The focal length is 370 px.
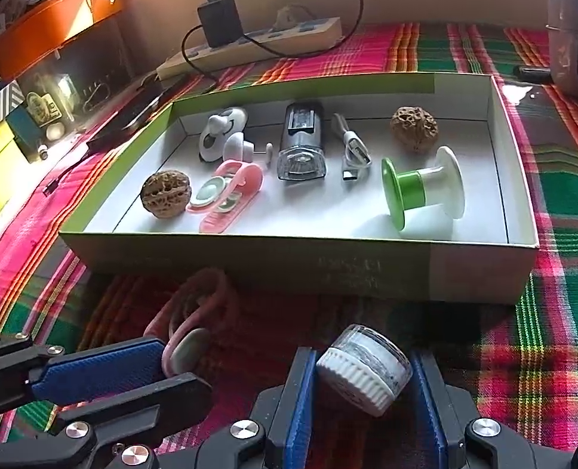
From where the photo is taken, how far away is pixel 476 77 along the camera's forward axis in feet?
0.628

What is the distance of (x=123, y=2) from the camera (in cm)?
49.6

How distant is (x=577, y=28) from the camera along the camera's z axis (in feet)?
0.577

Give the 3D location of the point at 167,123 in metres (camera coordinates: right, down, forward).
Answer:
(-0.100, -0.089, 0.276)

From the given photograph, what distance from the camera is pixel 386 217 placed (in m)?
0.173

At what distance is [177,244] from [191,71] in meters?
0.385

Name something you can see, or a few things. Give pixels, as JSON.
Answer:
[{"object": "small clear jar", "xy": [365, 374]}]

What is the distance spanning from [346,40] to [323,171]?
29.0 cm

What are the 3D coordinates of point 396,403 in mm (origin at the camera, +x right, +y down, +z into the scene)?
(35, 58, 112)

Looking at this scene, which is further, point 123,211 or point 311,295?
point 123,211

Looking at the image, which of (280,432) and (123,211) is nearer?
(280,432)

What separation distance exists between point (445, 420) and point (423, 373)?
2.3 cm

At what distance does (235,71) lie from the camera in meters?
0.420

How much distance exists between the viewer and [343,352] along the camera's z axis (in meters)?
0.105

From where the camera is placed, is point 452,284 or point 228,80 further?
point 228,80

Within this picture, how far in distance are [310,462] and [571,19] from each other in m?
0.317

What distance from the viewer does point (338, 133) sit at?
8.96 inches

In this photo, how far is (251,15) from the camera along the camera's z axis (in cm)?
49.7
